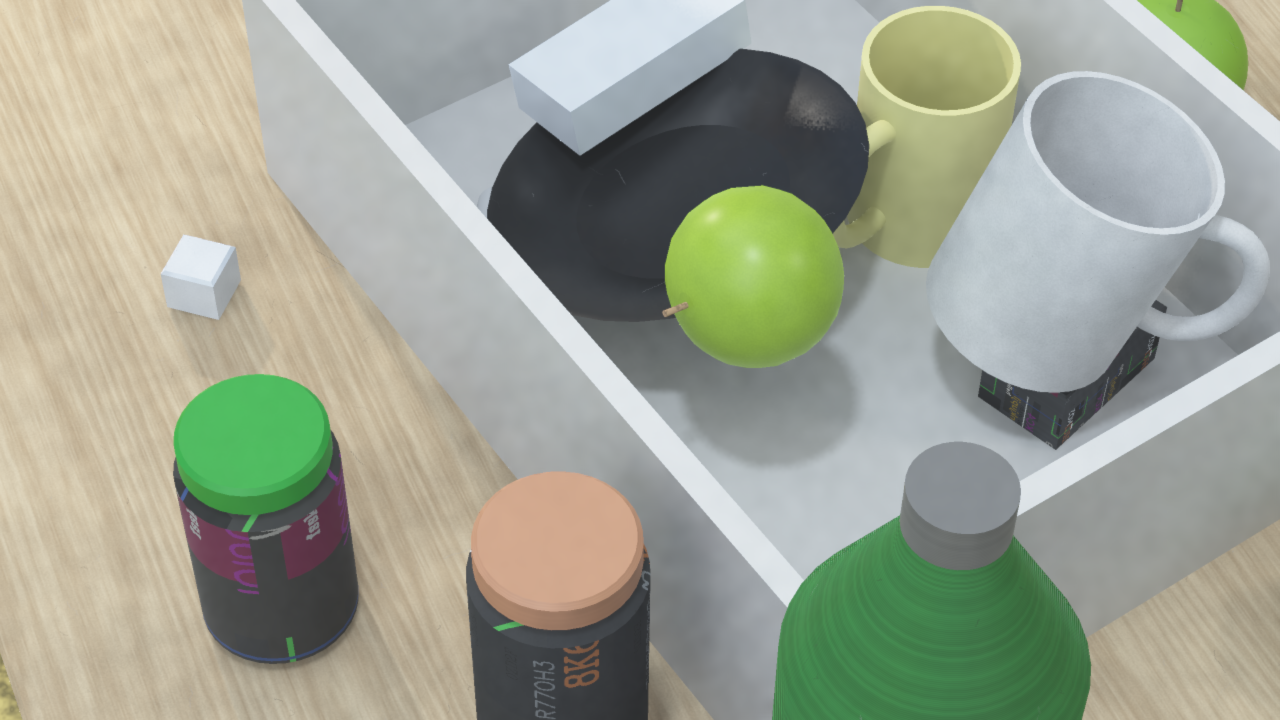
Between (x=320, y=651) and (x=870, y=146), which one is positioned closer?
(x=320, y=651)

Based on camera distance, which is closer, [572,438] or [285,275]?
[572,438]

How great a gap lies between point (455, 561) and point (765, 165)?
0.698 feet

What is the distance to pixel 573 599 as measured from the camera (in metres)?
0.852

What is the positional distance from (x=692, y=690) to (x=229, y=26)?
0.431m

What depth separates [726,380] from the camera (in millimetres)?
1091

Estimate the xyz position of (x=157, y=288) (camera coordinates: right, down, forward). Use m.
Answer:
(-0.210, -0.031, 1.126)

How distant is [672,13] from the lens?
111.2cm

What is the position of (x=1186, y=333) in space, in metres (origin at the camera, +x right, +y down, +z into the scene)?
(0.218, -0.011, 1.034)

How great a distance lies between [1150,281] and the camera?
0.986 meters

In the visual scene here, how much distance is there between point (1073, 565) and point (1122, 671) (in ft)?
0.224

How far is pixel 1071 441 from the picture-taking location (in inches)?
42.16

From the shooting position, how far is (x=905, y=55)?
1.118 m

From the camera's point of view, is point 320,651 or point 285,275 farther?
point 285,275

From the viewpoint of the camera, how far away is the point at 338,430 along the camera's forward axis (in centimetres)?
107.6

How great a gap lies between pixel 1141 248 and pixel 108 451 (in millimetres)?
427

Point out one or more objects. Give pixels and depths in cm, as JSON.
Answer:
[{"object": "block", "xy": [201, 277], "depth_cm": 109.8}]

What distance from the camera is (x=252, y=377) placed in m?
0.949
